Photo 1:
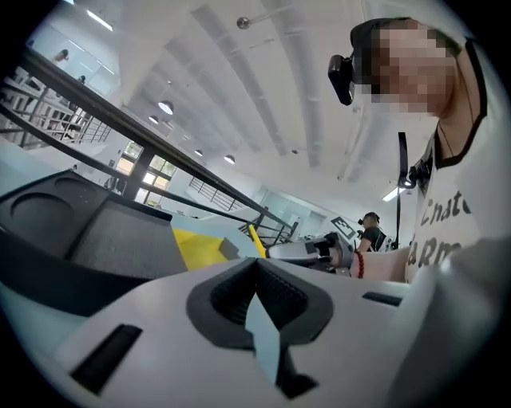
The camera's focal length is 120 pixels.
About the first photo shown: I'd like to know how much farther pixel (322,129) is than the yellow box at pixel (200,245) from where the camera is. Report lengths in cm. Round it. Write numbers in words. Two hundred thirty centimetres
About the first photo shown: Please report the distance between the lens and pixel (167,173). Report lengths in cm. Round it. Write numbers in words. Six hundred fifty-five centimetres
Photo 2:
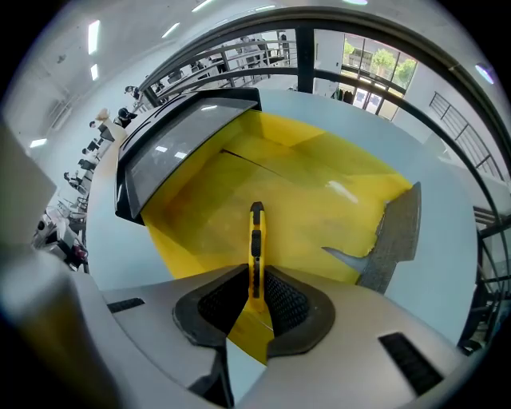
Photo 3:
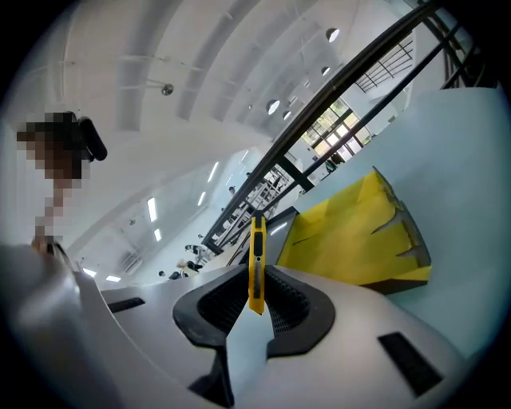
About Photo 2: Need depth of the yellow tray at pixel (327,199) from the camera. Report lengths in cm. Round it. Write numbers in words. Twelve centimetres
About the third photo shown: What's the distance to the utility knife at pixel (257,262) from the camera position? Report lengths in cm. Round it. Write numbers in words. Ten centimetres
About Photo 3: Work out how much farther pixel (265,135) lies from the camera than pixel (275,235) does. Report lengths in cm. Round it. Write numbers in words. Five hundred ninety-three centimetres
